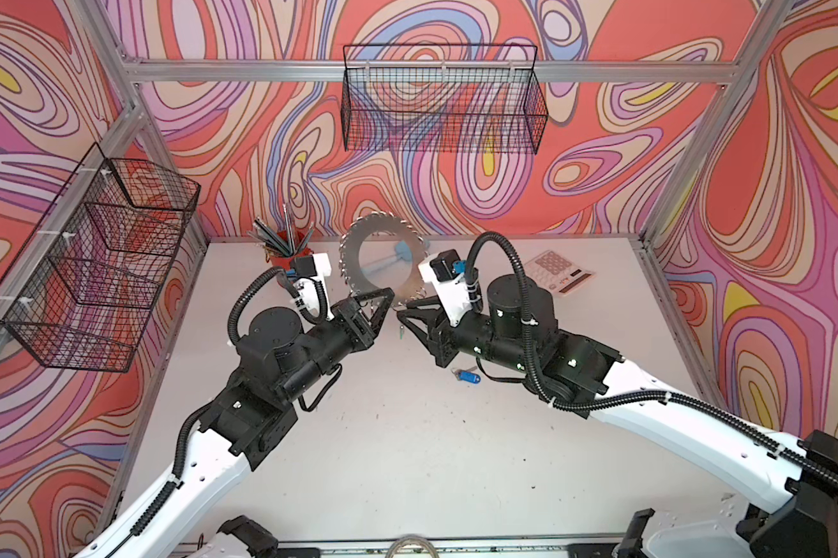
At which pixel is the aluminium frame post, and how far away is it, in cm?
(129, 72), 90.9 cm
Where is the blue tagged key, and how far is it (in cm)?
(461, 375), 97.9 cm
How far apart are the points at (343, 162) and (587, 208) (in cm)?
64.4
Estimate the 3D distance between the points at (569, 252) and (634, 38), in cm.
50.8
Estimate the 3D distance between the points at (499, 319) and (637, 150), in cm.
80.5
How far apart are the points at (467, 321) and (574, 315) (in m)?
0.57
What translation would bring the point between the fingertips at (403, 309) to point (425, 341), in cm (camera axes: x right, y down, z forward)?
3.1, 4.2, -3.8
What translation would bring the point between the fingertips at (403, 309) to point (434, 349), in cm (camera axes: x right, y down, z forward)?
4.3, 5.1, -5.7
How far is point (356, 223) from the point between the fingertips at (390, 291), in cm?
10.9
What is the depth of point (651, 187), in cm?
118.1
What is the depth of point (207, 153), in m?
1.08
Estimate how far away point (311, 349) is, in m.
0.58
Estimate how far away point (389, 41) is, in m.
0.92
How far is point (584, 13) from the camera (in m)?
0.89
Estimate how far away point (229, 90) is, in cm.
97.4
